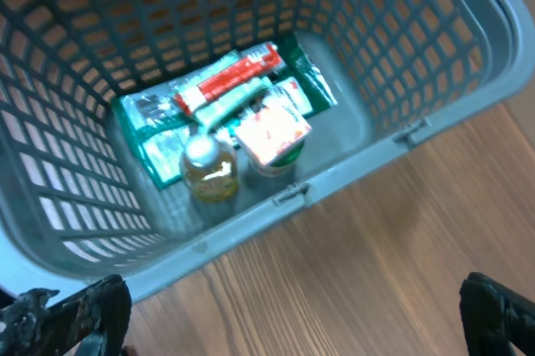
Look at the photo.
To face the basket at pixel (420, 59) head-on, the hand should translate 144 millimetres to the right and 32 millimetres up.
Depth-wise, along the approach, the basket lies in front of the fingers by 328 millimetres.
